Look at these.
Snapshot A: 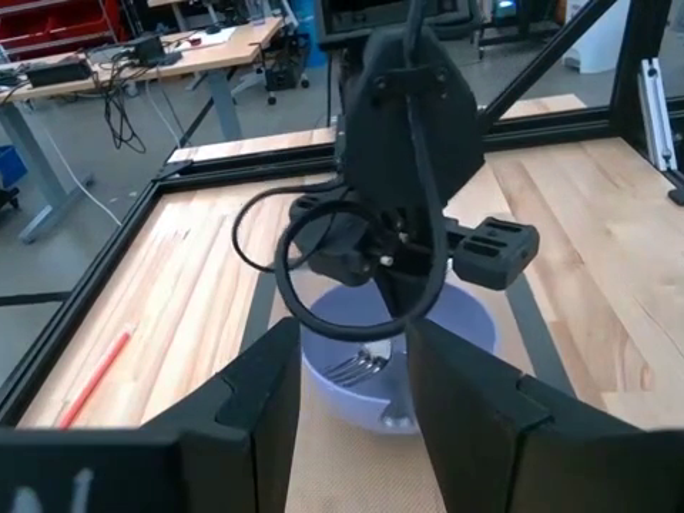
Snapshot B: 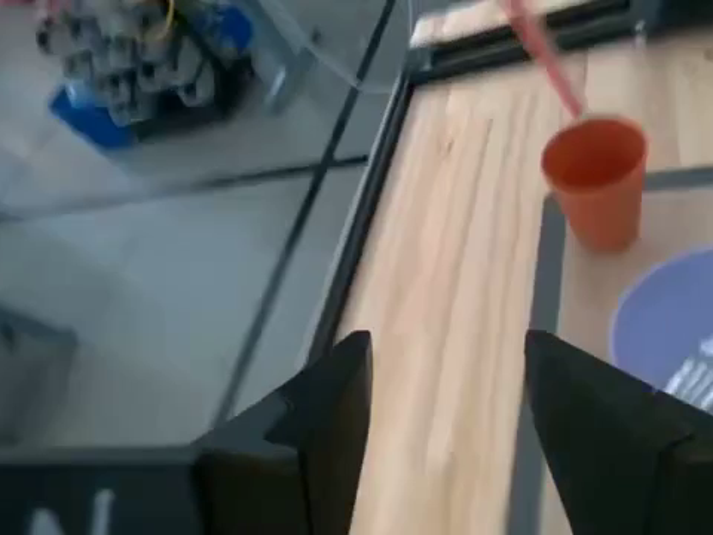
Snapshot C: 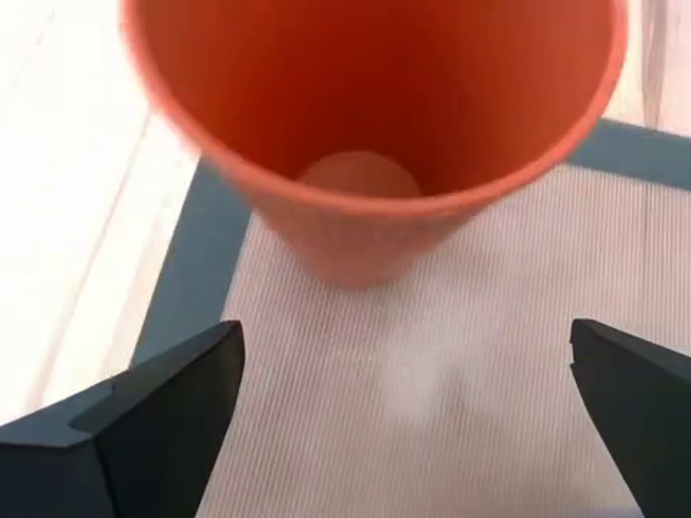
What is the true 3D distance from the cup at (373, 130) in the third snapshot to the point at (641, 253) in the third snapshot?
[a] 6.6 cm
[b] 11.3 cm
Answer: [b]
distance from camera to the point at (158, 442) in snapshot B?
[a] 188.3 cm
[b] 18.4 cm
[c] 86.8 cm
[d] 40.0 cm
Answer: [a]
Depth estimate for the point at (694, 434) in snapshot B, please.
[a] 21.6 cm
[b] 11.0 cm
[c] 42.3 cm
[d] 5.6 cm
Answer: [d]
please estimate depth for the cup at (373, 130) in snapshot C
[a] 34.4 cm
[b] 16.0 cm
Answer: [b]
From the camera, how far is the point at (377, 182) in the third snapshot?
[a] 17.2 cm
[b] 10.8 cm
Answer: [a]
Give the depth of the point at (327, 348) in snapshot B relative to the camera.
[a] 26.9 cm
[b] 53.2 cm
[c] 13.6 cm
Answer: [b]
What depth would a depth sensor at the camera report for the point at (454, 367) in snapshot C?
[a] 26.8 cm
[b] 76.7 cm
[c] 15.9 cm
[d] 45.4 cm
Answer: [c]
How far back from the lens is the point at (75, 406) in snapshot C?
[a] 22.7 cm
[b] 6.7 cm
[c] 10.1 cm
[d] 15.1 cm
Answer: [b]
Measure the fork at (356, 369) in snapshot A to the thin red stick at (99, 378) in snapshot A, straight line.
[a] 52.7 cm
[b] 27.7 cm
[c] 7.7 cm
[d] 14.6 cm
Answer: [b]
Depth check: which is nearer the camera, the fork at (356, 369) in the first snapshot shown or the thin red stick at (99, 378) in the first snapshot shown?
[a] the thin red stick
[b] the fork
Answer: [b]
